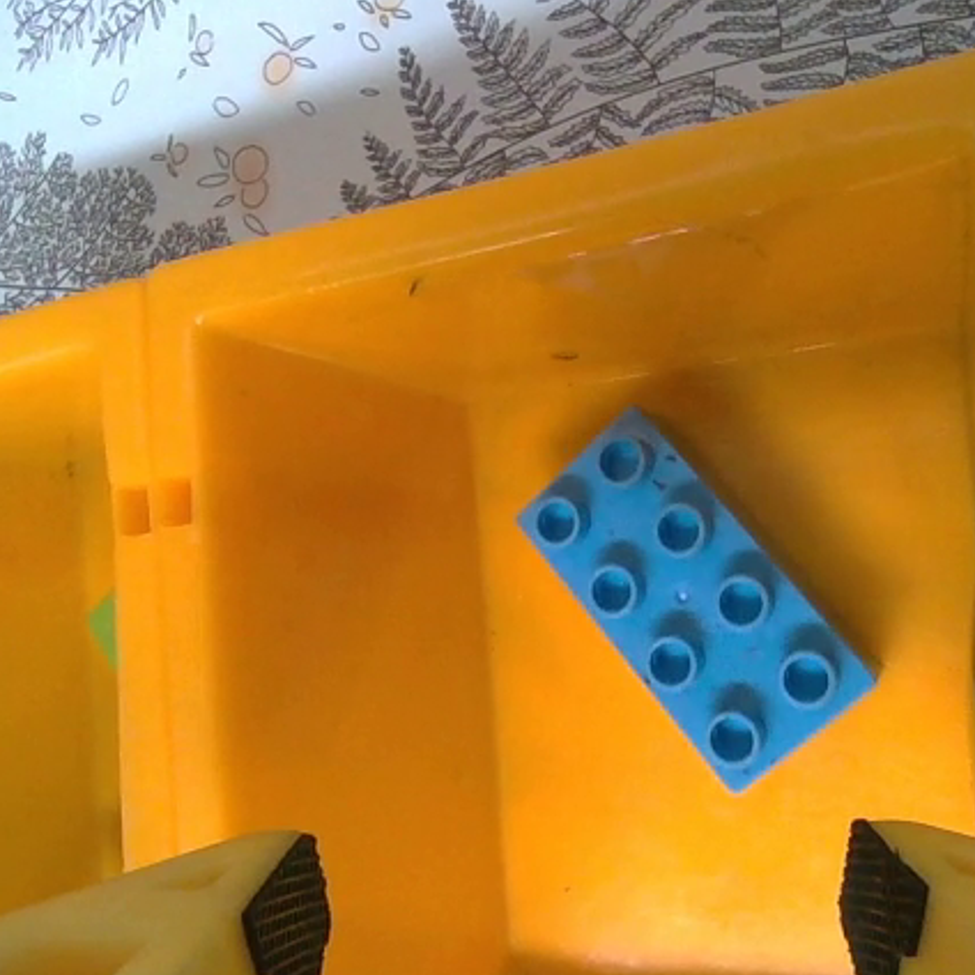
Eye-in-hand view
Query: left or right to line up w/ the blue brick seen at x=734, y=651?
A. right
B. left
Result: A
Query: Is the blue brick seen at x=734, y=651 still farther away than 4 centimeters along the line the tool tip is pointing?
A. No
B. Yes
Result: B
